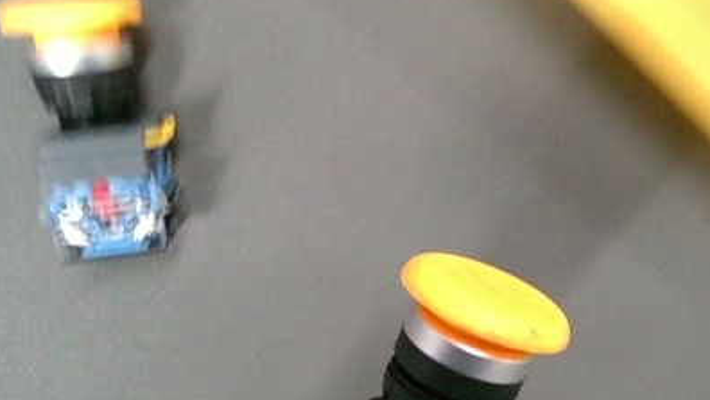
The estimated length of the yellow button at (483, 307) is 38 mm.
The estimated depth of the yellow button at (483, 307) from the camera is 137 mm.
